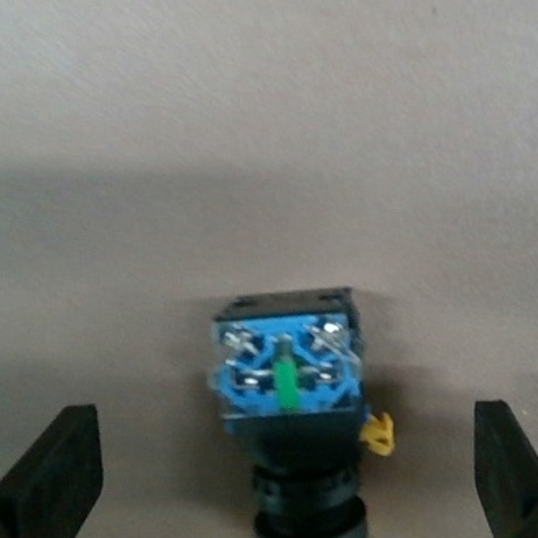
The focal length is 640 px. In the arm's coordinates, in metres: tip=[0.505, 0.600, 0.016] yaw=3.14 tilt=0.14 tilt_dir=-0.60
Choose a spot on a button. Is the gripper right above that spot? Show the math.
Button: pixel (292, 400)
Spot straight below the gripper: (287, 412)
Error right in the picture: about 0.004 m
Error up in the picture: about 0.008 m
Picture right, in the arm's axes = (cos(yaw), sin(yaw)) = (cos(3.14), sin(3.14)) = (-1.000, 0.002)
Picture up, in the arm's axes = (-sin(yaw), cos(yaw)) = (-0.002, -1.000)
Move = error right * picture right + error up * picture up = 0.004 * (-1.000, 0.002) + 0.008 * (-0.002, -1.000) = (-0.004, -0.008) m
New position = tip + move = (0.505, 0.600) + (-0.004, -0.008) = (0.501, 0.592) m
Distance to move = sqrt((-0.004)^2 + (-0.008)^2) = 0.009 m
Lined up (within 0.02 m)? 0.009 < 0.02, so yes
